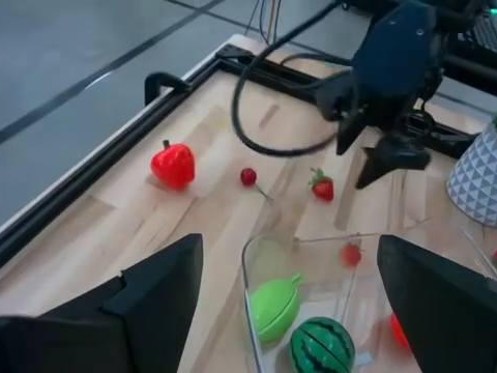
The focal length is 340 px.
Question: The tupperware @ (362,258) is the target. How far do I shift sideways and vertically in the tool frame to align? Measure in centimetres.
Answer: 12.3 cm right and 18.2 cm down.

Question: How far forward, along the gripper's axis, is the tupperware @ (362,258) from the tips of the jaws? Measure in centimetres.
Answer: 29.2 cm.

